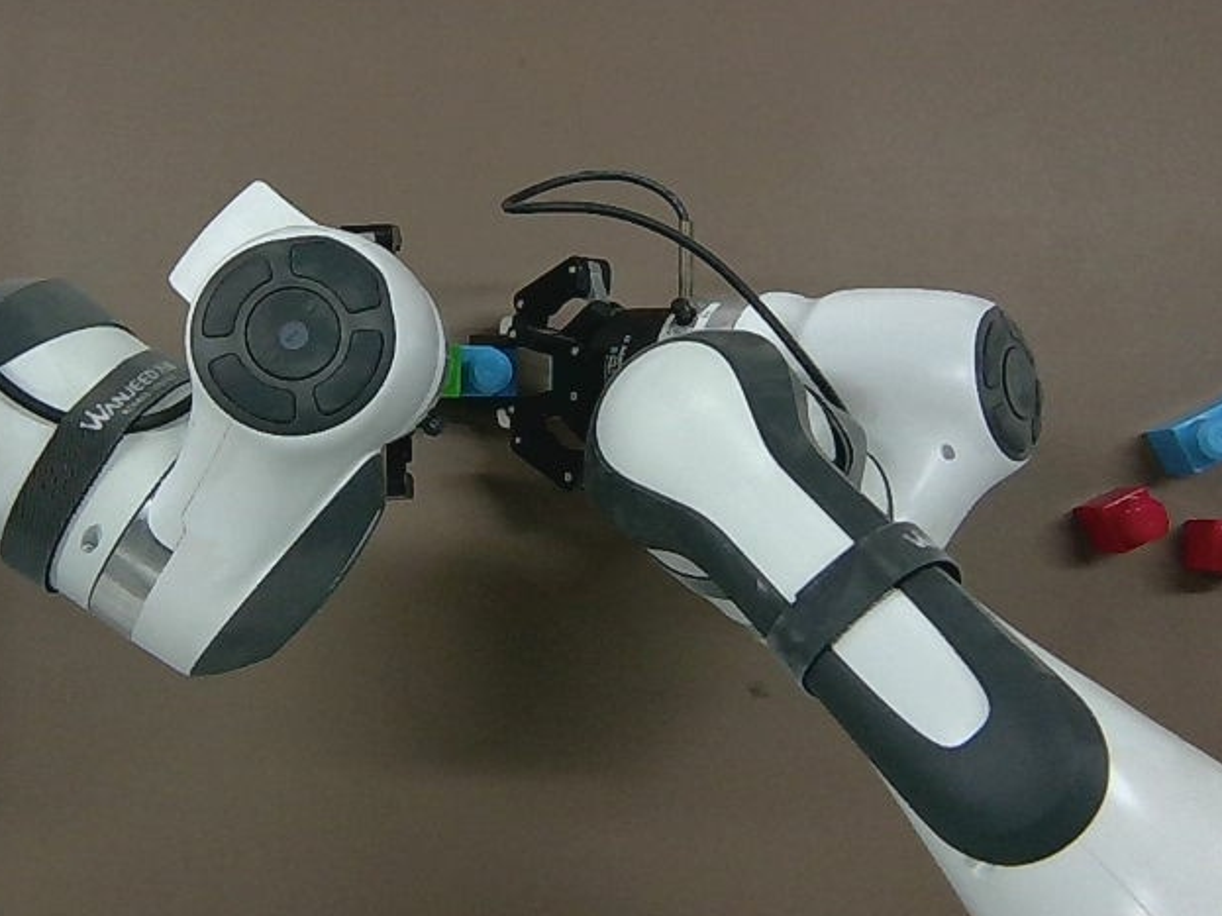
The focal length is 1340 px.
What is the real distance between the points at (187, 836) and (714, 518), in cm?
47.9
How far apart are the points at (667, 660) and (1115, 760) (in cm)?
44.8
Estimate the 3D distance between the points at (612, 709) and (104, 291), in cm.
41.9
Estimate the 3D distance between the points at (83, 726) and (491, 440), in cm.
30.9
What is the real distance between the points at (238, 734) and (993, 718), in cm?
54.4
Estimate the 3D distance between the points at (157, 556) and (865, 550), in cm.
24.8
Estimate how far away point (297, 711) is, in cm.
83.1
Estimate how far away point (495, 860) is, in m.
0.820
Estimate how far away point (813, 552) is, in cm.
47.1
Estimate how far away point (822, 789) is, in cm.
82.8
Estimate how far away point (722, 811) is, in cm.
82.6
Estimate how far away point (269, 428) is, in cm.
44.9
